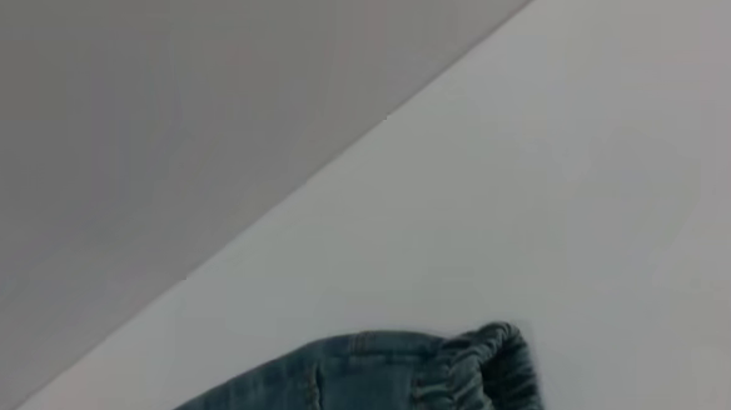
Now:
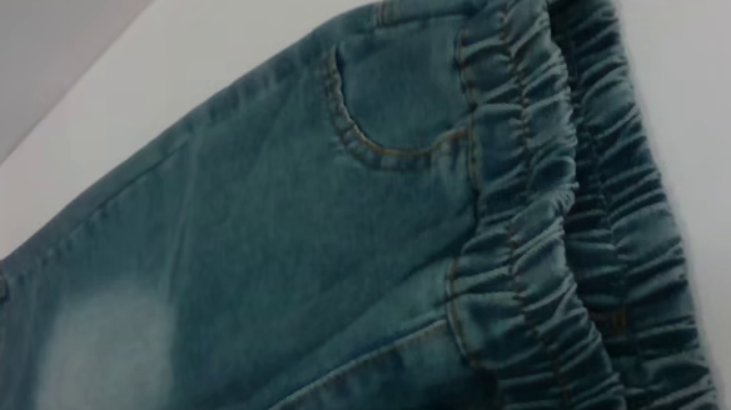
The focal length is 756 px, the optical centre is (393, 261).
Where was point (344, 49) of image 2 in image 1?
[323, 368]
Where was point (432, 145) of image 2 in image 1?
out of view
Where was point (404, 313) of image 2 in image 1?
out of view
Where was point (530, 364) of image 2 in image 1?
out of view
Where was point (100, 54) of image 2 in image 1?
[107, 338]
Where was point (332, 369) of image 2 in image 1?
out of view
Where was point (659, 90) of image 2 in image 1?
out of view
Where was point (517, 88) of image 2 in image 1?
out of view
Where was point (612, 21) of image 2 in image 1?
[531, 376]
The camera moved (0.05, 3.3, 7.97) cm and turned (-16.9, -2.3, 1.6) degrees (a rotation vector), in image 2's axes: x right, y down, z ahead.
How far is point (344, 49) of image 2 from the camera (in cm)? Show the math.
Same point in image 1: (323, 368)
Lens distortion: small
With the camera's turn undone = (323, 368) rotated by (16.9, 2.3, -1.6) degrees = (354, 145)
Parallax in y = 145 - 49 = 96 px
Pixels from centre = 145 - 261 = -116 px
Depth = (focal length * move down - pixels from centre * move ahead) / parallax = (756 * 3.3 - (-116) * 7.97) / 96 = (2494.8 - (-924.52)) / 96 = 3419.32 / 96 = 35.6 cm
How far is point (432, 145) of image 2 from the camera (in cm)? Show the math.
Same point in image 1: out of view, so can't triangulate
Depth by eye ≈ 31.0 cm
